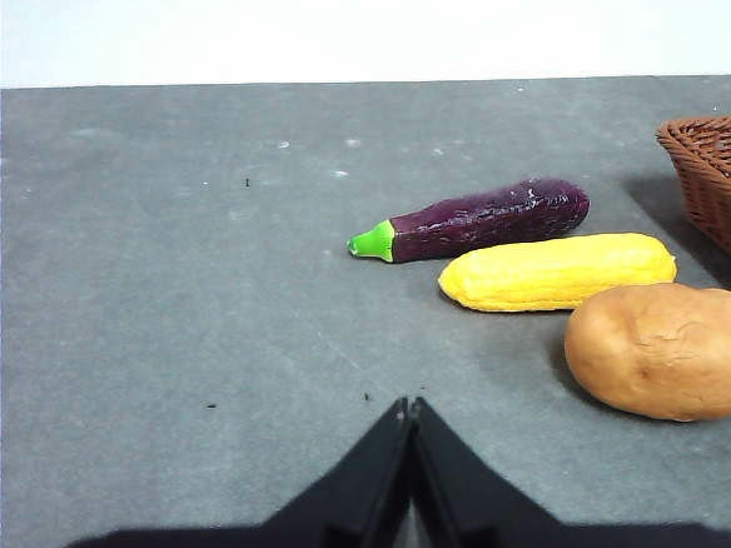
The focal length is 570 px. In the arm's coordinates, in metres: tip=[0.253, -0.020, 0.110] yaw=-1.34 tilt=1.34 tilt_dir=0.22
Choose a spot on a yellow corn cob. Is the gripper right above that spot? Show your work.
Yellow corn cob: at (557, 272)
Where the gripper would land: below the picture
Error right in the picture ≈ 0.085 m
Error up in the picture ≈ 0.179 m
Picture right, in the arm's axes = (cos(yaw), sin(yaw)) = (cos(-1.34), sin(-1.34)) = (0.229, -0.973)
Picture up, in the arm's axes = (-sin(yaw), cos(yaw)) = (0.973, 0.229)
Move = error right · picture right + error up · picture up = 0.085 · (0.229, -0.973) + 0.179 · (0.973, 0.229) = (0.194, -0.042) m
New position = tip + move = (0.253, -0.020) + (0.194, -0.042) = (0.447, -0.062) m
Distance to move = √(0.194² + (-0.042)²) = 0.198 m
Lined up (within 0.02 m)? 0.198 ≥ 0.02, so no
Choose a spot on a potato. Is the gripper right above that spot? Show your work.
Potato: at (676, 349)
Where the gripper would land: below the picture
Error right in the picture ≈ 0.113 m
Error up in the picture ≈ 0.093 m
Picture right, in the arm's axes = (cos(yaw), sin(yaw)) = (cos(-1.34), sin(-1.34)) = (0.229, -0.973)
Picture up, in the arm's axes = (-sin(yaw), cos(yaw)) = (0.973, 0.229)
Move = error right · picture right + error up · picture up = 0.113 · (0.229, -0.973) + 0.093 · (0.973, 0.229) = (0.116, -0.089) m
New position = tip + move = (0.253, -0.020) + (0.116, -0.089) = (0.369, -0.109) m
Distance to move = √(0.116² + (-0.089)²) = 0.146 m
Lined up (within 0.02 m)? 0.146 ≥ 0.02, so no
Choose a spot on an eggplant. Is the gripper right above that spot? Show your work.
Eggplant: at (482, 217)
Where the gripper would land: below the picture
Error right in the picture ≈ 0.050 m
Error up in the picture ≈ 0.246 m
Picture right, in the arm's axes = (cos(yaw), sin(yaw)) = (cos(-1.34), sin(-1.34)) = (0.229, -0.973)
Picture up, in the arm's axes = (-sin(yaw), cos(yaw)) = (0.973, 0.229)
Move = error right · picture right + error up · picture up = 0.050 · (0.229, -0.973) + 0.246 · (0.973, 0.229) = (0.251, 0.008) m
New position = tip + move = (0.253, -0.020) + (0.251, 0.008) = (0.504, -0.012) m
Distance to move = √(0.251² + 0.008²) = 0.251 m
Lined up (within 0.02 m)? 0.251 ≥ 0.02, so no
